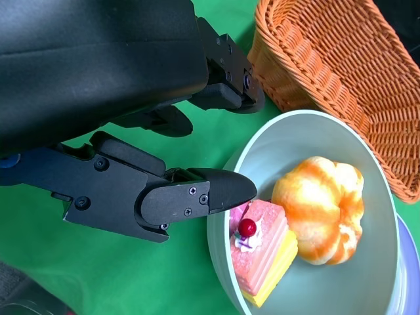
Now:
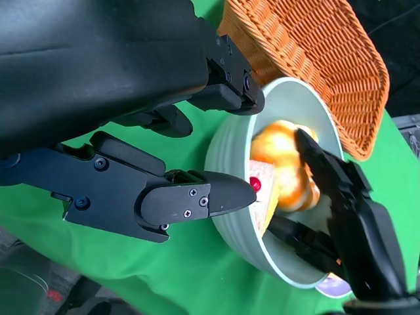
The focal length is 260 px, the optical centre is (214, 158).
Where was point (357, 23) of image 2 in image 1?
[401, 48]
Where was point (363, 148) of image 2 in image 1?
[412, 188]
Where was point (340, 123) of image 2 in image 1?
[382, 157]
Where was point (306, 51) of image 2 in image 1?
[341, 77]
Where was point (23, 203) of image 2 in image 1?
[34, 252]
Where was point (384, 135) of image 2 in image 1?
out of view
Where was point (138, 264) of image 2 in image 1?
out of view
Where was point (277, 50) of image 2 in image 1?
[312, 82]
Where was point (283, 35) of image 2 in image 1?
[316, 61]
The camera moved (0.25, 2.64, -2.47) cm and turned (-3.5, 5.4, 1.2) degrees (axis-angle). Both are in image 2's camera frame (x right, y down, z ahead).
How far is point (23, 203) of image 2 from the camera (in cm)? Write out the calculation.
Same point in image 1: (34, 252)
Lens distortion: small
With the camera's turn undone = (34, 252) rotated by (3.5, -5.4, -1.2) degrees = (2, 245)
Disparity in y = 245 - 203 = 42 px
Pixels from centre = 245 - 158 = 87 px
Depth = (focal length * move down - pixels from centre * move ahead) / disparity = (260 * 2.64 - 87 * (-2.47)) / 42 = (686.4 - (-214.89)) / 42 = 901.29 / 42 = 21.5 cm
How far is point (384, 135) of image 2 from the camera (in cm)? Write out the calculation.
Same point in image 1: out of view, so can't triangulate
Estimated depth: about 55.8 cm
